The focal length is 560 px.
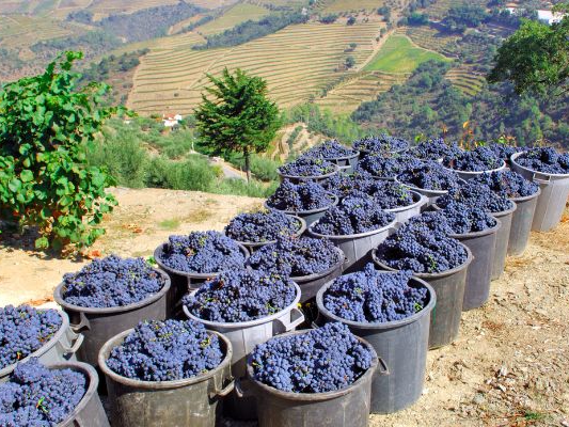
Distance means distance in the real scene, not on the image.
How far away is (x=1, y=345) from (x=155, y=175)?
8.85m

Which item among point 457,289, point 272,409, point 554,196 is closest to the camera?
point 272,409

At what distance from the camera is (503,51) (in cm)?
1230

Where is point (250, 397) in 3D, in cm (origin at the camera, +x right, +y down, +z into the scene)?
(-22, 121, 372)

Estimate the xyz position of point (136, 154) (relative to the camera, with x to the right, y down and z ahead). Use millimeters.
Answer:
(-2962, -1186, 11431)

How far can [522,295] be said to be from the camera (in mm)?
5646

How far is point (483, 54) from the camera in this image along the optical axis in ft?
229

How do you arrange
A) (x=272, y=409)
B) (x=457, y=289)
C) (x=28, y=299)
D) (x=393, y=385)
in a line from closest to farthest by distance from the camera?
(x=272, y=409), (x=393, y=385), (x=457, y=289), (x=28, y=299)

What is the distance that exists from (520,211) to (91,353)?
486 cm

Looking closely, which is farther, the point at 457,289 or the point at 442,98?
the point at 442,98

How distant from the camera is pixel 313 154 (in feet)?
28.2

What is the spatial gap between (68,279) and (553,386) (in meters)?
3.65

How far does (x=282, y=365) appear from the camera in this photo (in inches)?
124

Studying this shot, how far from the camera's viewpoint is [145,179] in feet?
39.0

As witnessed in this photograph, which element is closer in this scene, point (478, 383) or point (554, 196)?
point (478, 383)

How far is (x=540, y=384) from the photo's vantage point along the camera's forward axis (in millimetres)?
4153

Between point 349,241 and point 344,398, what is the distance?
7.15 ft

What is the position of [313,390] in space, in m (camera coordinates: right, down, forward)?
(0.16, 0.96, 3.04)

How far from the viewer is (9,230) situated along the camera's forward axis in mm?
7351

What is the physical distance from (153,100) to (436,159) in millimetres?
74633

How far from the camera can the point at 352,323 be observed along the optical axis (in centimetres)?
356

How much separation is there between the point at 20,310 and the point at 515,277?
4.85 metres

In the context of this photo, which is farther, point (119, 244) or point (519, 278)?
point (119, 244)
